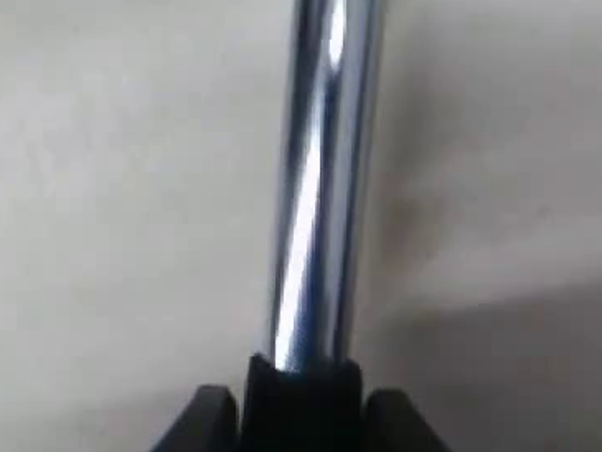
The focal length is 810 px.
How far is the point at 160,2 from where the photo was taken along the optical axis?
0.456ft

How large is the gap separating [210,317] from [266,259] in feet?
0.052

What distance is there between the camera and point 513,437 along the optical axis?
139 mm

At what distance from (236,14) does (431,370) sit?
0.225 ft

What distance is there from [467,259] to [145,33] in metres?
0.067

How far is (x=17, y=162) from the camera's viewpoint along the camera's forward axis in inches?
5.92

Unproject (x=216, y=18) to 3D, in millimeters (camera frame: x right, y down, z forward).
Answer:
(-14, -35, 137)

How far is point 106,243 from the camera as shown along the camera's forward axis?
14.9cm

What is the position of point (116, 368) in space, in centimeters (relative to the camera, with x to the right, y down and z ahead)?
(-3.5, 2.7, 15.4)

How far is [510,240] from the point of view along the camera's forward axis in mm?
133

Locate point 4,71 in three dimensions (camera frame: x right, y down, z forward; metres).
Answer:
(-0.054, -0.028, 0.147)

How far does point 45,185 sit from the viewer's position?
150 mm

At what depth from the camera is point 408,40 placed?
0.131 m

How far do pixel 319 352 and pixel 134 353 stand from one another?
4.9 centimetres

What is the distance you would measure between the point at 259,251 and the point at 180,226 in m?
0.015

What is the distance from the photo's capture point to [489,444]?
0.140 m

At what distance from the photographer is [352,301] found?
124 millimetres

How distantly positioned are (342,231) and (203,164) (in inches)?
1.31
